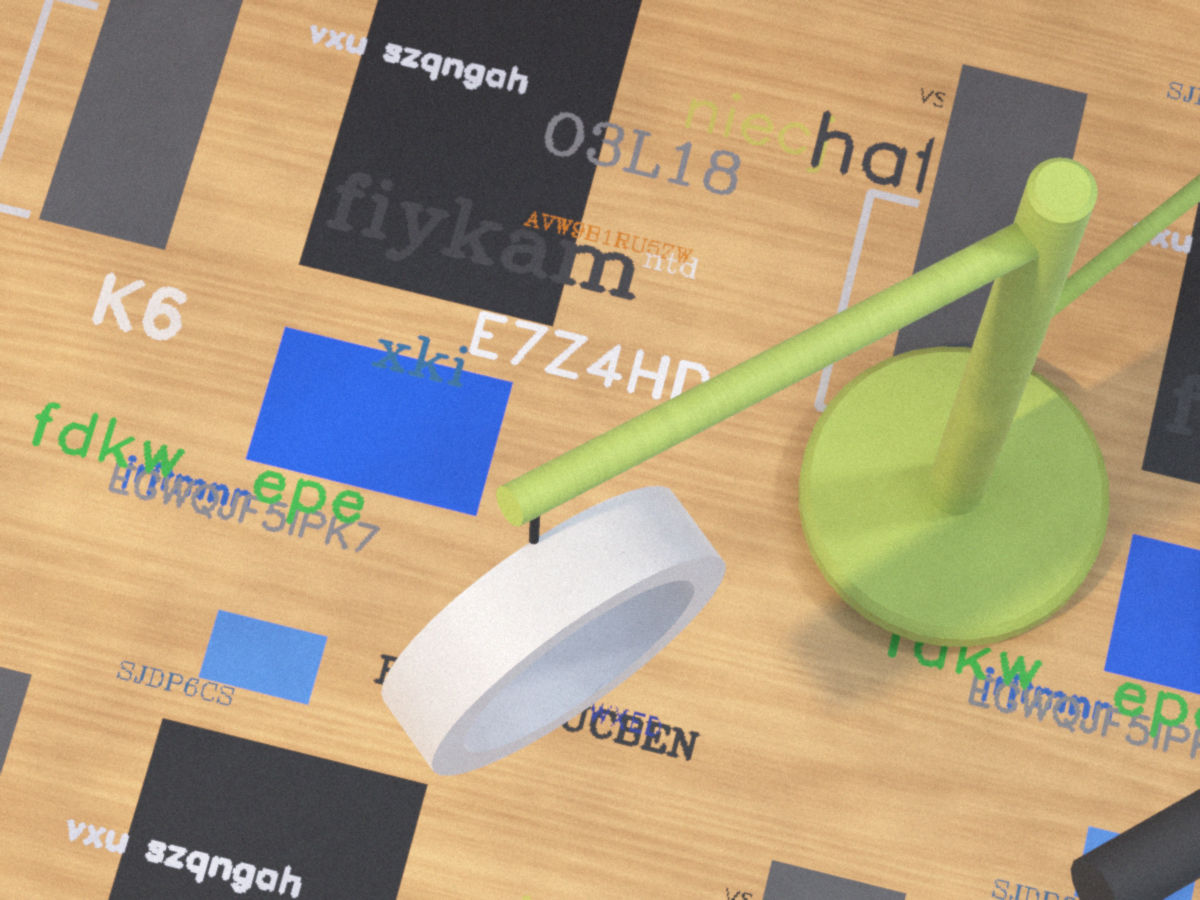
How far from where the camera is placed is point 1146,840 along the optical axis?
1.081 metres

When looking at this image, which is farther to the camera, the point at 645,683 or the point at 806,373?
the point at 645,683

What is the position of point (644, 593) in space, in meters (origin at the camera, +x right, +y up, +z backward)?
(0.012, -0.040, -1.073)

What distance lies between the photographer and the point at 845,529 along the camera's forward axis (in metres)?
1.245

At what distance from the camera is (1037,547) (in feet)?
4.083

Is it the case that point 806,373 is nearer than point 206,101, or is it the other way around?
point 806,373

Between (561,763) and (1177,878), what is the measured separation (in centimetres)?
22.9

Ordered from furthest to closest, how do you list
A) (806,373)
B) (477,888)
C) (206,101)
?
1. (206,101)
2. (477,888)
3. (806,373)

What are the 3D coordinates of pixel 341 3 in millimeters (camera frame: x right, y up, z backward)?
(-88, 153, -1318)

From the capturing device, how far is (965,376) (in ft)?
3.781

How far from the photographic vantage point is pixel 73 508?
1254 mm

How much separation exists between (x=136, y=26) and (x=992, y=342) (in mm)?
356

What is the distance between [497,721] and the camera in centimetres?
106.8

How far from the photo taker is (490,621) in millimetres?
1000

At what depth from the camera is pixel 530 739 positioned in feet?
3.535

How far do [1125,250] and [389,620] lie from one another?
11.00 inches

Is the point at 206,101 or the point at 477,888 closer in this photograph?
the point at 477,888

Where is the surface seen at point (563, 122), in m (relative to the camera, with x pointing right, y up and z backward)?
(-0.012, 0.111, -1.306)

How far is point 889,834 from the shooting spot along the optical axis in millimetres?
1225

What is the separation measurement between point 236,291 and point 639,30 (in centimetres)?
16.6

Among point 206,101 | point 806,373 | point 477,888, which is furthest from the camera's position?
point 206,101

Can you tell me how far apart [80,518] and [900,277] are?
28.3 cm
